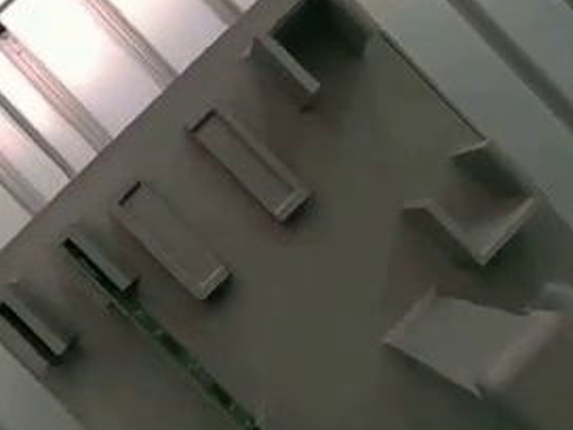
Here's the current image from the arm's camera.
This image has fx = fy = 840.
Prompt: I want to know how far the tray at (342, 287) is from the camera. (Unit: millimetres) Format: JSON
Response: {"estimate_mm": 359}

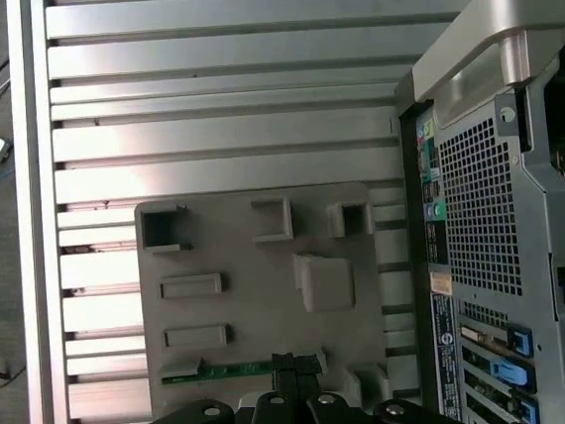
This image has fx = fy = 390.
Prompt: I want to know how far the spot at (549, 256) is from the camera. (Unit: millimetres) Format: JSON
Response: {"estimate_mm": 206}

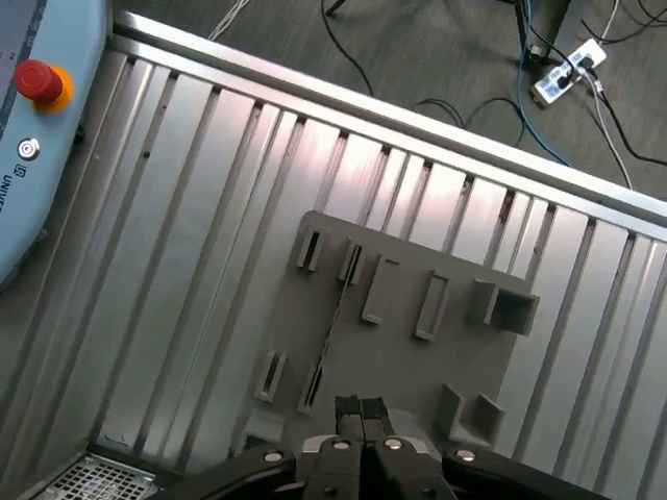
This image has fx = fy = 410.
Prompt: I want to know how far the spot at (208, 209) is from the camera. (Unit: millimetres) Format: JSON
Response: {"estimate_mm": 358}

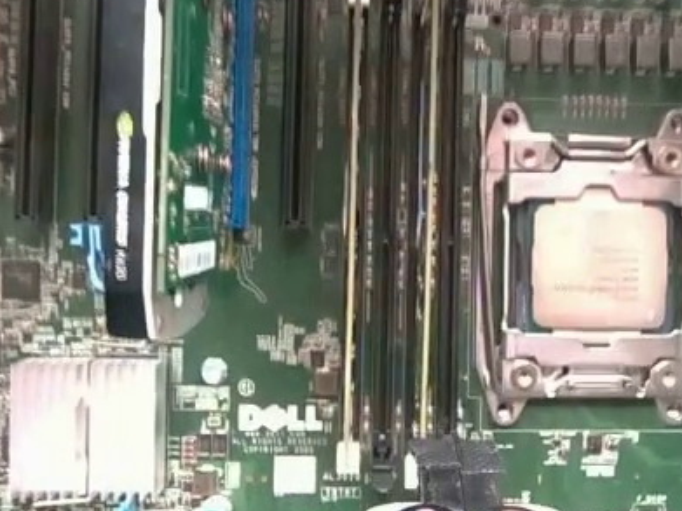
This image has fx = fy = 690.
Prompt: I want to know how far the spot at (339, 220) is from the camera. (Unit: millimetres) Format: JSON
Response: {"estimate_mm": 223}

